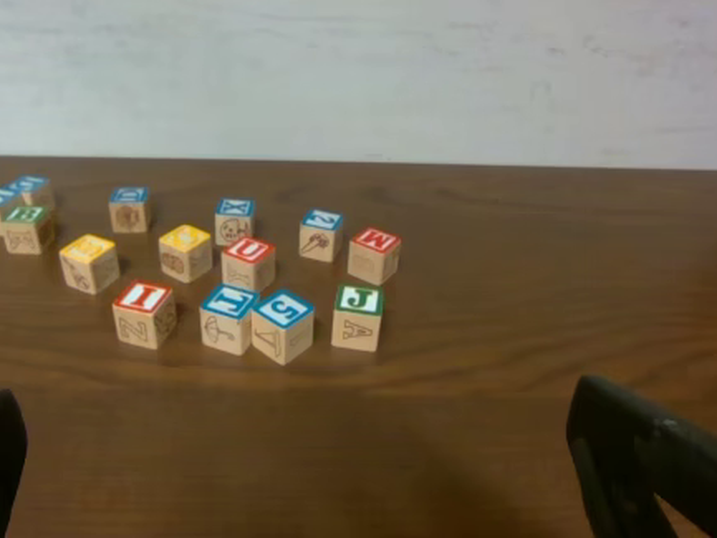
The sideways correction needed to align the end effector with the green block at <361, 300> is 5 cm right.
The sideways correction needed to align the end effector with the yellow-topped cube at <184, 247> is 8 cm left.
